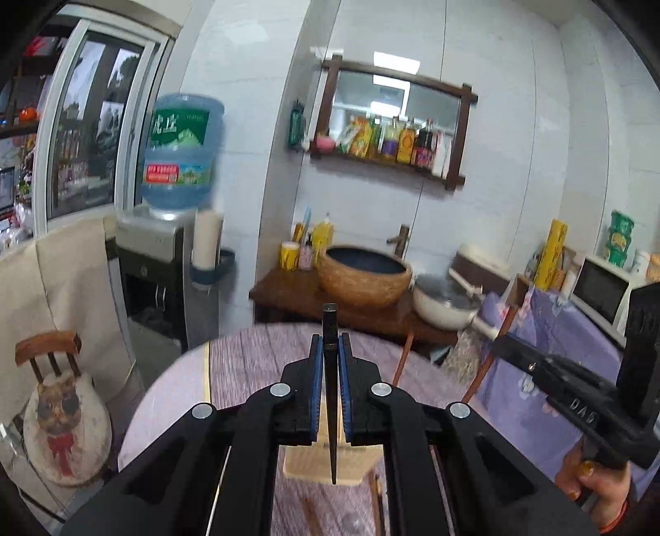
Query: Estimate the distance from the camera to the white pan at pixel (443, 306). [centimetres]
Result: 79.5 cm
Query: Which one's nearer, the woven-look basin at pixel (363, 277) or the tabletop at pixel (255, 363)?
Result: The tabletop
Query: How distant is pixel (321, 453) from the pale wooden holder at pixel (309, 461) (centimetres)?
Result: 3.6 cm
Query: How much farther away does pixel (507, 424) sit than the pale wooden holder at pixel (309, 461) (centimetres)?
Result: 38.9 cm
Query: I want to know how far the black chopstick at pixel (331, 396) is from the camera. [centimetres]
Result: 12.2 cm
Query: Tell me whether pixel (327, 474) is closer to the camera than pixel (175, 124).
Result: Yes
Query: Pixel (321, 453) is how far from the camera (centimetres)?
Result: 26.7 cm
